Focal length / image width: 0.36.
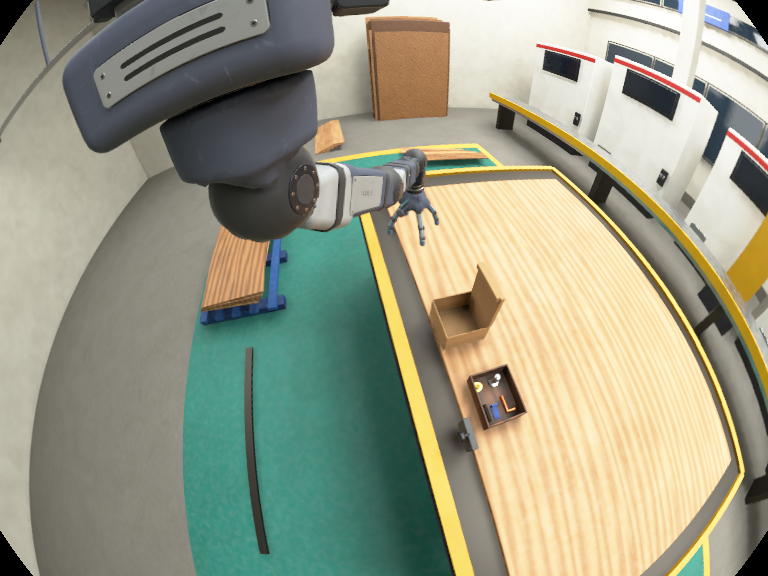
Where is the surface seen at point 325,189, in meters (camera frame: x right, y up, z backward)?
(-0.061, 0.102, -0.267)

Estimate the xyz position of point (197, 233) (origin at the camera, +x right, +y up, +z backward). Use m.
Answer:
(-2.334, 0.682, -2.830)

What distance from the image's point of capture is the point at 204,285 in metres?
2.27

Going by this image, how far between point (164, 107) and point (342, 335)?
6.086ft

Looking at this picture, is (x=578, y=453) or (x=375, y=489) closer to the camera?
(x=578, y=453)

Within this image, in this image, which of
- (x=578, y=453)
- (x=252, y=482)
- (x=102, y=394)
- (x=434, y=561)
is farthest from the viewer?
(x=102, y=394)

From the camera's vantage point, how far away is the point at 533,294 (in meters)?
1.04

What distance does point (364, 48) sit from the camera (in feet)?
13.28

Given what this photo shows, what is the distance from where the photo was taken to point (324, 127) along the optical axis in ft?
14.73

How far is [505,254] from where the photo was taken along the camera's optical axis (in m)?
1.19

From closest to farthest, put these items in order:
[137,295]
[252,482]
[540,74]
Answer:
[252,482] < [137,295] < [540,74]

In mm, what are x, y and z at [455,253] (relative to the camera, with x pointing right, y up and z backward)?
(325, 157, -1209)

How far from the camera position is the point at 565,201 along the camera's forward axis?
147.7 centimetres

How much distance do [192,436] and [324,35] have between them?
219.5 centimetres

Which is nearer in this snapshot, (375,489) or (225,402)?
(375,489)

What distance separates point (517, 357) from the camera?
879mm

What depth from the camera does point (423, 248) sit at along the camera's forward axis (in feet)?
4.06

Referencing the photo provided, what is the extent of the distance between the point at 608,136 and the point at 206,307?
18.873 ft

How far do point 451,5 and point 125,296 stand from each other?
7.60 metres

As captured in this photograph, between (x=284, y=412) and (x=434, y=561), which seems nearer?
(x=434, y=561)

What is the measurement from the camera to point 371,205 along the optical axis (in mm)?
411

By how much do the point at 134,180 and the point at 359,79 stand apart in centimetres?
571.2

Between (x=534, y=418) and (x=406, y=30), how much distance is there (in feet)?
18.64
